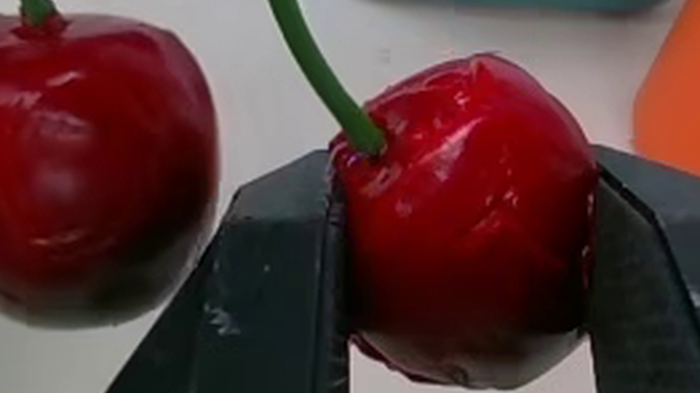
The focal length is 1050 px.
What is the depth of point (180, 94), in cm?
9.0
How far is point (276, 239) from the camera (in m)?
0.079
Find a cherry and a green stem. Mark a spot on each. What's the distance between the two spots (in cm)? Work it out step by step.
Cherry: pixel (471, 209), depth ≈ 8.4 cm
Green stem: pixel (33, 4), depth ≈ 9.9 cm
Offset in the image plane ≈ 4.4 cm
Depth offset = 9.9 − 8.4 = 1.5 cm
Distance = √(offset in the image plane² + depth offset²) = √(4.4² + 1.5²) = 4.6 cm
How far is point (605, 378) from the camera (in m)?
0.087
